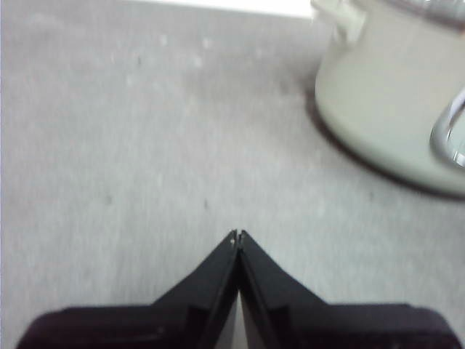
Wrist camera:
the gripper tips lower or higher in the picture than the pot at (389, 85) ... lower
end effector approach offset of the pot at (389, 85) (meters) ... 0.158
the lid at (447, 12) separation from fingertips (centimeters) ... 21.5
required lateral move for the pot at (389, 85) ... right
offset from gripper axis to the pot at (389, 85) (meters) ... right: 0.121, up: 0.046
